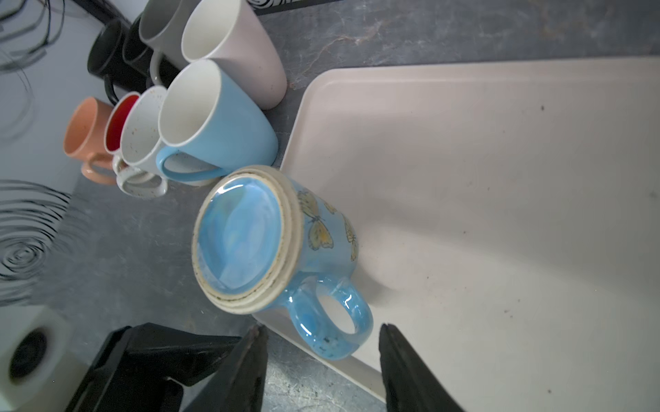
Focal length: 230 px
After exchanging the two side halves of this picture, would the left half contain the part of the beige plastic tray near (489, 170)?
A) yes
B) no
A)
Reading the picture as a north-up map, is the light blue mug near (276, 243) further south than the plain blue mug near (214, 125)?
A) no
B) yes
B)
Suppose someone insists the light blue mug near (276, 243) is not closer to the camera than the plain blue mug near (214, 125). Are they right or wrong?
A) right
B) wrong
B)
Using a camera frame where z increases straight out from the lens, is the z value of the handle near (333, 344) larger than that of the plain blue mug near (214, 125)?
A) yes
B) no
B)
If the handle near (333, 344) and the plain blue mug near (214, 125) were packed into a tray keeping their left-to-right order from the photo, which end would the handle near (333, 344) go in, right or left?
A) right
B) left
A)
